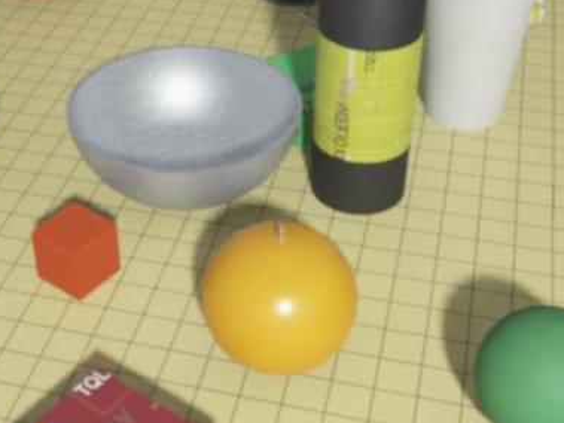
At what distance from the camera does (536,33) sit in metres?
0.826

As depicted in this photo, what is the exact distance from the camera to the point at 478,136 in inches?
28.04

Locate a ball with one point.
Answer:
[549, 379]

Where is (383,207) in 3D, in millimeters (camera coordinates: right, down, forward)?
(62, -3, 643)

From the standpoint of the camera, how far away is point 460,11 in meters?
0.655

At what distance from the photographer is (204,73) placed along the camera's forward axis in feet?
2.283

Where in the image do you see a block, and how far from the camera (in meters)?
[76, 250], 0.557 meters

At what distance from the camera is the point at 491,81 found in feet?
2.266

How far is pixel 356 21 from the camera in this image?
56.1cm

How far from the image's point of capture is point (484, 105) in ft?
2.310

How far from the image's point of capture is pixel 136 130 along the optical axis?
27.00 inches

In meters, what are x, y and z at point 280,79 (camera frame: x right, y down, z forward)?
(-0.001, -0.085, 0.664)
